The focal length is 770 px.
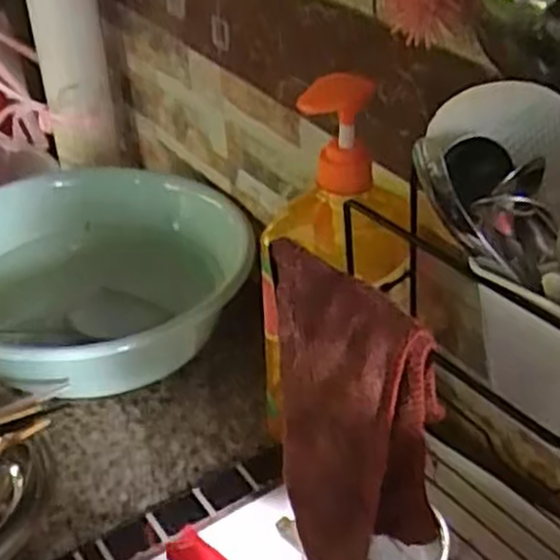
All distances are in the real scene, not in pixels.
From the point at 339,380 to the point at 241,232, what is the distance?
1.333 feet

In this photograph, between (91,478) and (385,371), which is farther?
(91,478)

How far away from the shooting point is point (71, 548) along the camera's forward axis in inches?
22.74

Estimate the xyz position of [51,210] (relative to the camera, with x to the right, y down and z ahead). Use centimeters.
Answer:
(-24.2, -7.3, 85.1)

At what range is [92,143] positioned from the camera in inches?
35.88

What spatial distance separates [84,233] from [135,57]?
216mm

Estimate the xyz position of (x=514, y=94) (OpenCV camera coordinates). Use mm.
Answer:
(101, -80, 330)

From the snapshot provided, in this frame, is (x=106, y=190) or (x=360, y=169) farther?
(x=106, y=190)

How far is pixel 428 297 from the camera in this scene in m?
0.56

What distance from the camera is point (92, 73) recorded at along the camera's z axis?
976 millimetres

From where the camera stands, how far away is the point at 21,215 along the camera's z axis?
0.85m

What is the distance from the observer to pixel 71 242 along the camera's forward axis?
83.6cm

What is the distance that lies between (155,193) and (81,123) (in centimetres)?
14.2

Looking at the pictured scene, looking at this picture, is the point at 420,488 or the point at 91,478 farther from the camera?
the point at 91,478

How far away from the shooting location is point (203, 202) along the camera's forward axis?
80.9cm

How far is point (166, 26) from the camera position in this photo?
801mm

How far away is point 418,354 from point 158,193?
0.54 meters

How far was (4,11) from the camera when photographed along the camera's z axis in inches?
41.46

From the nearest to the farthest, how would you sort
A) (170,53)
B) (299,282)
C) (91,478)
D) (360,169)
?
(299,282), (360,169), (91,478), (170,53)

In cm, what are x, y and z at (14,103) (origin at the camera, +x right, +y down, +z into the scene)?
(-30.6, -20.4, 93.5)

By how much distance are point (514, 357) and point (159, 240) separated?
19.51 inches

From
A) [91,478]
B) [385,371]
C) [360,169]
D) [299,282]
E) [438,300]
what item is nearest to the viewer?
[385,371]

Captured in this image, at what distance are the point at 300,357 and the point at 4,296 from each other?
1.678 feet
